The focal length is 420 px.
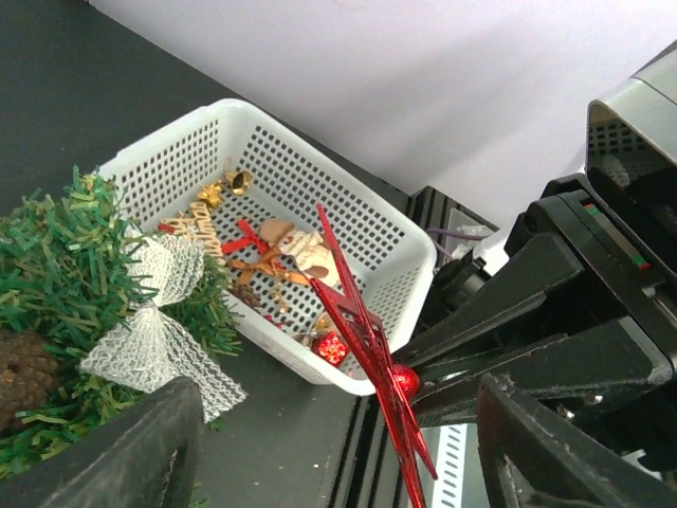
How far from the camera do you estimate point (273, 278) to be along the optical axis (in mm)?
535

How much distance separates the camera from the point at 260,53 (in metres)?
0.741

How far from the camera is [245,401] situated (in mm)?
440

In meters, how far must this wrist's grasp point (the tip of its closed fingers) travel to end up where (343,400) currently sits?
0.418

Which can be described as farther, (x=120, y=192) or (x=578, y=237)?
(x=120, y=192)

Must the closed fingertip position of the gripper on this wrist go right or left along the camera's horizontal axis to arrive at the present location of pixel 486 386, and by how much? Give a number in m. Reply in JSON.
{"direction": "right", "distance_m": 0.031}

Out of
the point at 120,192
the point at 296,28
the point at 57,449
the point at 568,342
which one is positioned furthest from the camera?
the point at 296,28

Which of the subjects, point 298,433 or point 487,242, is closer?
point 298,433

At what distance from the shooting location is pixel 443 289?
52.4cm

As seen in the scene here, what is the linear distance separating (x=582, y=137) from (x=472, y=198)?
217 millimetres

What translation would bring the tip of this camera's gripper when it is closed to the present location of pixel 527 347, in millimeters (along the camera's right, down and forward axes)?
(59, -4, 37)

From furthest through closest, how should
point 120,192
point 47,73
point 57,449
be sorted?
point 47,73
point 120,192
point 57,449

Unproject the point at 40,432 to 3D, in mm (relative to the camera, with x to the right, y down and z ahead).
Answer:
(-110, 65, 151)

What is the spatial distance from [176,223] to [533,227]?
448 millimetres

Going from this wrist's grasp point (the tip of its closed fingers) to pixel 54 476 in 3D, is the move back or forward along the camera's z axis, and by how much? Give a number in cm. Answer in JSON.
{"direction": "back", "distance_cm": 4.1}

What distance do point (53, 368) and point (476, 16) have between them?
0.677m

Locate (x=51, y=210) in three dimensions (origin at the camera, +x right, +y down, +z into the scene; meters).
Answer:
(-0.106, -0.017, 0.152)

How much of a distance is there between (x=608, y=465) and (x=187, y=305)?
20.0cm

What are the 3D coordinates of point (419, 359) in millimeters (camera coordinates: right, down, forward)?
(27, 35, 143)

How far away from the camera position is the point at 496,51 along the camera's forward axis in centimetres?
63.4

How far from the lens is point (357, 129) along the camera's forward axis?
79.2cm

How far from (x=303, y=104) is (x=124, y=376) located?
704 mm

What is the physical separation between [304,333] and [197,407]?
0.409m

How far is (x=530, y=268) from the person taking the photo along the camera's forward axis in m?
0.143

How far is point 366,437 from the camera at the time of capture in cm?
48.2

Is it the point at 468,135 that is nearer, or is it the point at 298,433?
the point at 298,433

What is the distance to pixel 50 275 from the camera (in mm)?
161
